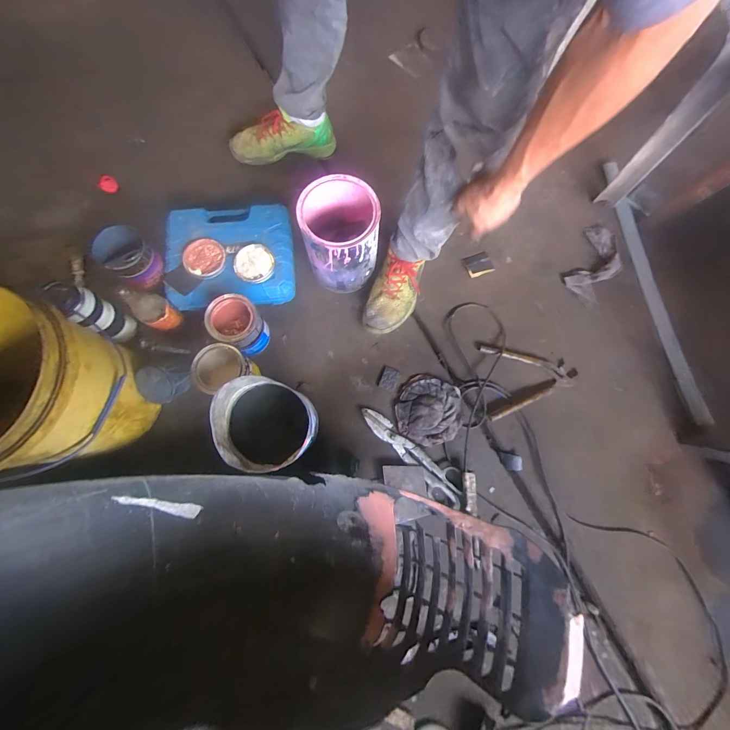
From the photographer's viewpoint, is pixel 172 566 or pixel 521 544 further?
pixel 172 566

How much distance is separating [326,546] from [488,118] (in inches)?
29.19

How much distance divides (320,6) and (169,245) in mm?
518

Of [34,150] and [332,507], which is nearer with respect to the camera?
[332,507]

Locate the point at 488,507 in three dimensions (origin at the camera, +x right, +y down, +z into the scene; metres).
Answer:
(0.269, 0.310, 0.710)

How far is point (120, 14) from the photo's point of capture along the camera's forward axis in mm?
1068

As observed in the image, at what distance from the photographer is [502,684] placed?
431 millimetres

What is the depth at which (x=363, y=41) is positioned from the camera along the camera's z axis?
94.9 centimetres

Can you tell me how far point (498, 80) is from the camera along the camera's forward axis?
1.159ft

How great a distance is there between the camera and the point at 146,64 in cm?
107.7

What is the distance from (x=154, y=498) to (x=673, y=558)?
3.530ft

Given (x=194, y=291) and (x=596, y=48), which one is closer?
(x=596, y=48)

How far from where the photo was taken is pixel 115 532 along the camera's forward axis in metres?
0.584

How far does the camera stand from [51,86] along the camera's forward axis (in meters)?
0.986

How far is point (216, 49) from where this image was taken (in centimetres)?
114.7

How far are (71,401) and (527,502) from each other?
848mm

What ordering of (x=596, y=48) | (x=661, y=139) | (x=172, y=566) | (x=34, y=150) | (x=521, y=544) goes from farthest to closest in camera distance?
(x=34, y=150) > (x=661, y=139) > (x=172, y=566) > (x=521, y=544) > (x=596, y=48)

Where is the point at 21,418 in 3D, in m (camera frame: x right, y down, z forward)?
(-0.443, 0.069, 0.421)

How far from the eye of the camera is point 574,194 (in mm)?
878

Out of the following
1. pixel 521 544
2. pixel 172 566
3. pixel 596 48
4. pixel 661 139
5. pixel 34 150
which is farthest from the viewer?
pixel 34 150

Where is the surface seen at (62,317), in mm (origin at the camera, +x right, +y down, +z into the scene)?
(-464, -73, 500)

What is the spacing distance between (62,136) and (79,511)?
3.528 feet

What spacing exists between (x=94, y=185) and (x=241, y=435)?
881 millimetres
